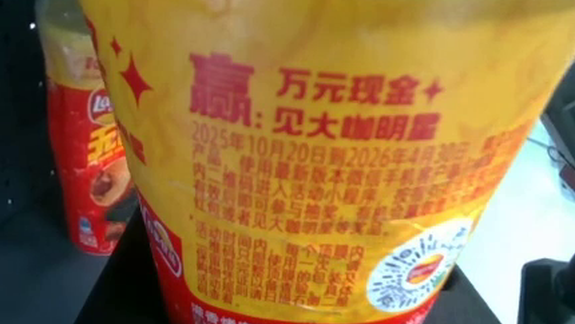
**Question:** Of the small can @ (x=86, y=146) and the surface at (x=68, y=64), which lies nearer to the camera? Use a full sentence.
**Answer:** Out of the small can @ (x=86, y=146) and the surface at (x=68, y=64), closest to the camera is the surface at (x=68, y=64).

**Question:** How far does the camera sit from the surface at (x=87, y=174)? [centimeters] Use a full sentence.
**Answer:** The surface at (x=87, y=174) has a depth from the camera of 30.2 cm.

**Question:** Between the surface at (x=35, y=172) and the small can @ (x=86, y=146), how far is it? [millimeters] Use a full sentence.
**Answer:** The distance separating the small can @ (x=86, y=146) and the surface at (x=35, y=172) is roughly 116 mm.

